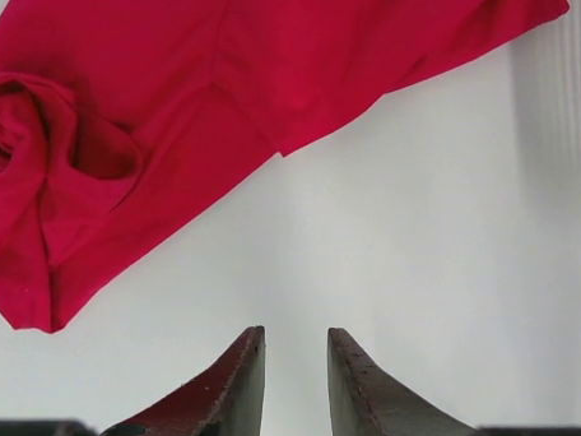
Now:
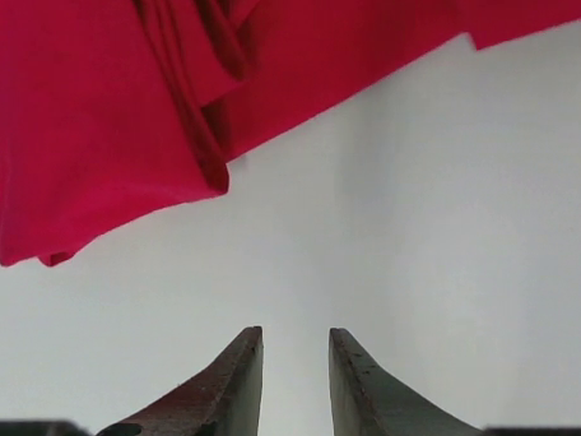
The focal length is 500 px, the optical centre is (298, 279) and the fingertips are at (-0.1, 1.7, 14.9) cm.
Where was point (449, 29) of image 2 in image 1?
[268, 151]
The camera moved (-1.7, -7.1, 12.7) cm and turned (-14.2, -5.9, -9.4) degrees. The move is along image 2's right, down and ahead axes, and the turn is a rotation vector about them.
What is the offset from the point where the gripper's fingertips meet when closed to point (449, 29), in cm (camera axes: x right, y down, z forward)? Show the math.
Match in image 1: (268, 151)
Lens distortion: small
With the camera's turn undone = (268, 151) rotated by (14.2, 5.9, 9.4) degrees = (354, 8)
Parallax in x = 354 - 449 = -95 px
Pixels from centre = 354 - 298 = 56 px
Depth = (focal length * move right - pixels from centre * move ahead) / parallax = (500 * (-1.7) - 56 * 12.7) / (-95) = (-850 - 711.2) / (-95) = -1561.2 / (-95) = 16.4 cm
Right of the camera = (x - centre x) * depth / focal length = (449 - 298) * 16.4 / 500 = 5.0 cm
Down from the camera = (y - centre y) * depth / focal length = (29 - 279) * 16.4 / 500 = -8.2 cm
Offset = (right, down, depth) - fingertips = (5.0, -8.2, 16.4) - (-0.1, 1.7, 14.9) = (5.1, -9.9, 1.5) cm
If I closed now, would that point be between the fingertips? no
